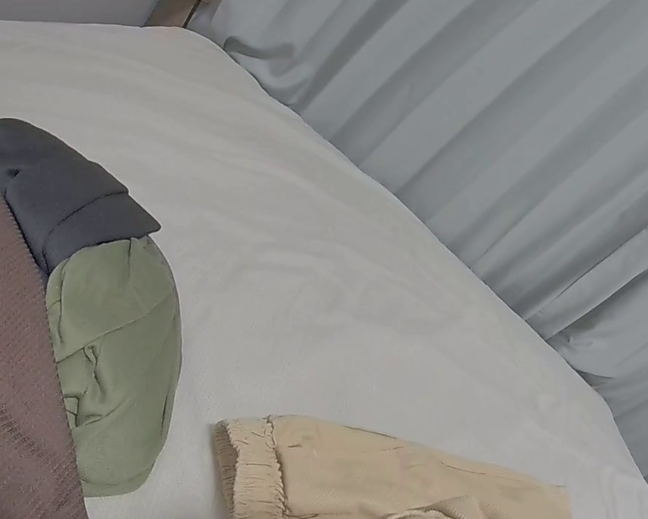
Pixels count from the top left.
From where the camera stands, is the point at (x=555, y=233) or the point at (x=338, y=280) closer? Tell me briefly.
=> The point at (x=338, y=280) is closer to the camera.
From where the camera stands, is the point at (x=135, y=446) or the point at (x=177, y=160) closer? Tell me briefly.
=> The point at (x=135, y=446) is closer to the camera.
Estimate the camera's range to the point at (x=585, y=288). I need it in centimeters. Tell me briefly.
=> Roughly 106.4 centimeters.
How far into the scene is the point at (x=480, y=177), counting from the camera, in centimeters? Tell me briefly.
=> Roughly 104.7 centimeters from the viewpoint.
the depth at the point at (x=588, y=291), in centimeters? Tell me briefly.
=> Estimated at 106.2 centimeters.
